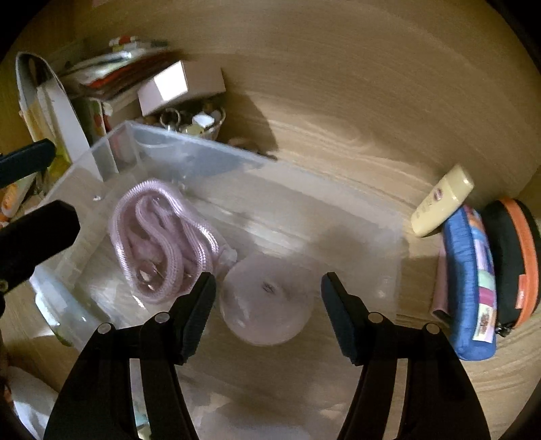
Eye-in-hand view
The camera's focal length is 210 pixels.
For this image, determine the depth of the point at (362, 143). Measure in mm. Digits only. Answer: 210
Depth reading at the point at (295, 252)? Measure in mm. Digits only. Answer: 186
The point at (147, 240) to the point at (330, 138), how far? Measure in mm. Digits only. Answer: 216
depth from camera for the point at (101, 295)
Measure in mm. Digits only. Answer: 137
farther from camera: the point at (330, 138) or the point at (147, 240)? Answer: point at (330, 138)
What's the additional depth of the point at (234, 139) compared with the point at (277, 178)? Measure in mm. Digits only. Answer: 102
